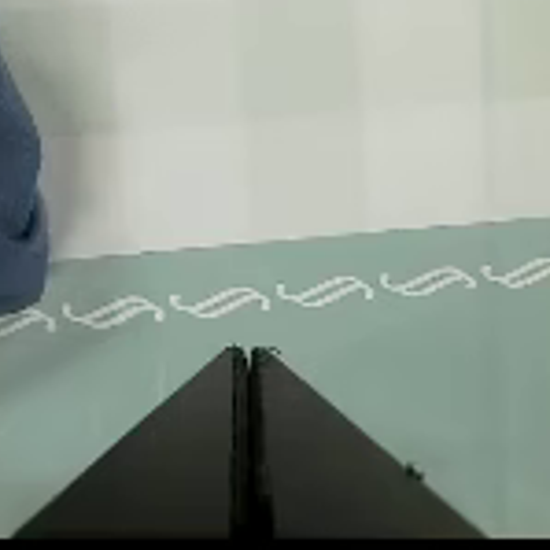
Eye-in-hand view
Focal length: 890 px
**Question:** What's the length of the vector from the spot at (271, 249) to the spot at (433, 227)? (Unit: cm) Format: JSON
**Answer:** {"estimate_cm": 5.4}

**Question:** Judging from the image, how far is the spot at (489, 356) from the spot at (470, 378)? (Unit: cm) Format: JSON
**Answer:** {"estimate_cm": 1.0}

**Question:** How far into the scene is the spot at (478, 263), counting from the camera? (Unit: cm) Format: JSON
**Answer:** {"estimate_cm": 29.6}

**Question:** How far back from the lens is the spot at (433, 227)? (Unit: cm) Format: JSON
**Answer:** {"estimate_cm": 29.2}

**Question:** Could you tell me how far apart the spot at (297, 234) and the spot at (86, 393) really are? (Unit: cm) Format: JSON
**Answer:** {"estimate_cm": 8.6}

